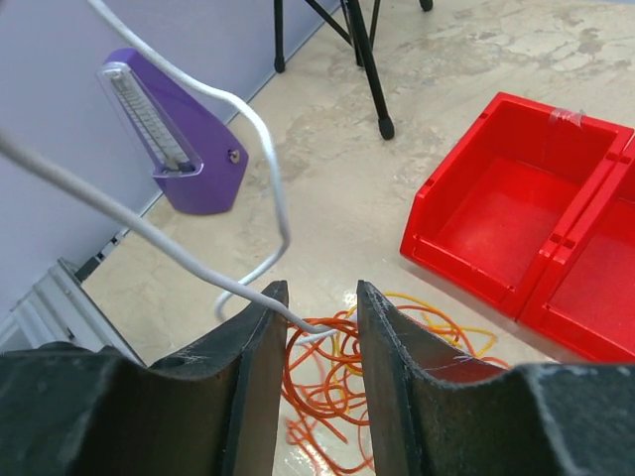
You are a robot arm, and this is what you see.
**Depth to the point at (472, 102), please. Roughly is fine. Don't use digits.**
Four hundred eighty-five millimetres

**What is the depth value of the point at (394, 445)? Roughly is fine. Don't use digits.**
Seventy millimetres

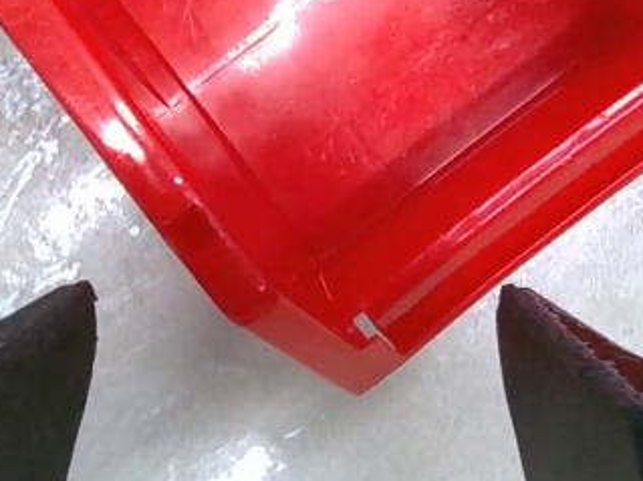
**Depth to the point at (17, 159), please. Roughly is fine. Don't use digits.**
Two hundred four millimetres

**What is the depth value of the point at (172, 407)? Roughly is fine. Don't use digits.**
Two hundred fifteen millimetres

